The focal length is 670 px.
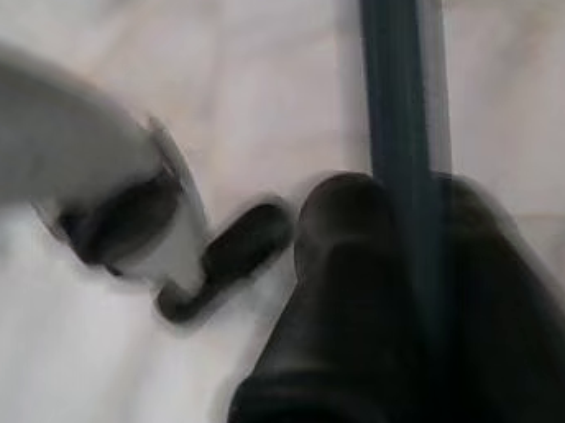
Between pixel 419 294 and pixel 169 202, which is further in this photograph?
pixel 169 202

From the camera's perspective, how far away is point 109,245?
0.441 metres

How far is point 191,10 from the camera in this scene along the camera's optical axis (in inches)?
36.37

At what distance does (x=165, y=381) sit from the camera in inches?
31.36

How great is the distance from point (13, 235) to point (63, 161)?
2.068 feet

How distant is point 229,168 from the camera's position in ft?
2.766

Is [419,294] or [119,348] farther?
[119,348]

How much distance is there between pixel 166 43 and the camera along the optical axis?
3.025 ft

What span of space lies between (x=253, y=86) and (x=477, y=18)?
0.297 metres

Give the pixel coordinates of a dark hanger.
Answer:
(393,9)

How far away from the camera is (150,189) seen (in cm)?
44.6

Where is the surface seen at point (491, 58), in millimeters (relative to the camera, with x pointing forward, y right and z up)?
(775, 254, 185)

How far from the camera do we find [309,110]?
2.719 ft

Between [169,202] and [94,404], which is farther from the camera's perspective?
[94,404]

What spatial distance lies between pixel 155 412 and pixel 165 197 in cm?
41.9

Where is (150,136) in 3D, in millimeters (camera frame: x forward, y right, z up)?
(443, -88, 50)

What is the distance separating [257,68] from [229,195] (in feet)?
0.582

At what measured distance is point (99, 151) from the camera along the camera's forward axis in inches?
15.11
